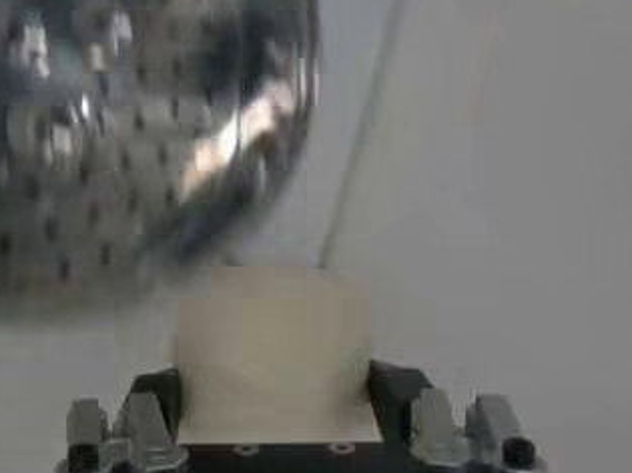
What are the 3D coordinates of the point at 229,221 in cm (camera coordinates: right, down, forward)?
(-4.3, -0.7, 32.5)

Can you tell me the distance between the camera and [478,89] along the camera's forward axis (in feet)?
1.937

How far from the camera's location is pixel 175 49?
35.9 centimetres

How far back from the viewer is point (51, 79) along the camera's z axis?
341 mm

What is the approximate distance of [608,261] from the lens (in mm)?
442

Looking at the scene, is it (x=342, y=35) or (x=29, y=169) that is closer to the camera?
(x=29, y=169)

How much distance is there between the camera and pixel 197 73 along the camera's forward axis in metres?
0.370

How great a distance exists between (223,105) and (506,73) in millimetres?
305

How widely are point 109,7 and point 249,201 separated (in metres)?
0.140

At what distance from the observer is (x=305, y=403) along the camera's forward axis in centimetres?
22.9

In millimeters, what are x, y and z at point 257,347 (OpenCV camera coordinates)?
(-21, 39, 231)

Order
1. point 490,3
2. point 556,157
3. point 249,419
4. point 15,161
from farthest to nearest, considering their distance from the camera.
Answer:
point 490,3
point 556,157
point 15,161
point 249,419

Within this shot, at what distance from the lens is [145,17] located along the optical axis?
365mm

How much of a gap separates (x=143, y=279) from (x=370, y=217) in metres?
0.347

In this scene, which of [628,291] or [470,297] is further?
[470,297]

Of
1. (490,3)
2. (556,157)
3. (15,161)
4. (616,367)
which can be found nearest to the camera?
(15,161)

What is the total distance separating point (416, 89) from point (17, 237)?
1.419ft

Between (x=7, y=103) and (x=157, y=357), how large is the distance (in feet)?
0.817

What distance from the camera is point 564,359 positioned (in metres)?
0.435

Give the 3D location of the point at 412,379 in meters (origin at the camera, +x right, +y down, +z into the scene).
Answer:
(0.031, 0.048, 0.225)

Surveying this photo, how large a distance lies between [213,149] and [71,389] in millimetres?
227

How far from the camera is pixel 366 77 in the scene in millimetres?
682

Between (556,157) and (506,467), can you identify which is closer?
(506,467)
